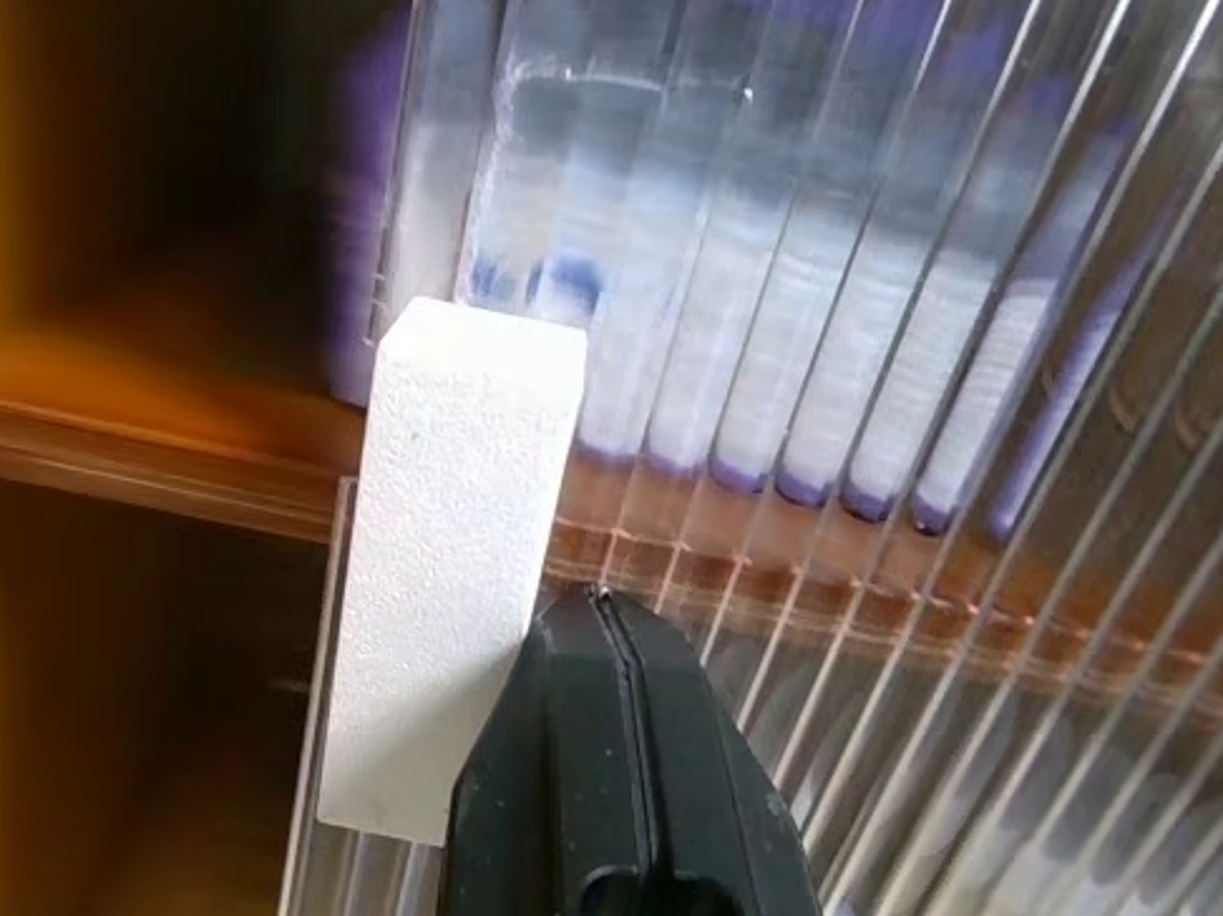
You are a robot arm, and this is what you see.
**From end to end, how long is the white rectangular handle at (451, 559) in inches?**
2.3

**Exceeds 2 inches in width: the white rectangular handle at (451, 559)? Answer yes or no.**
no

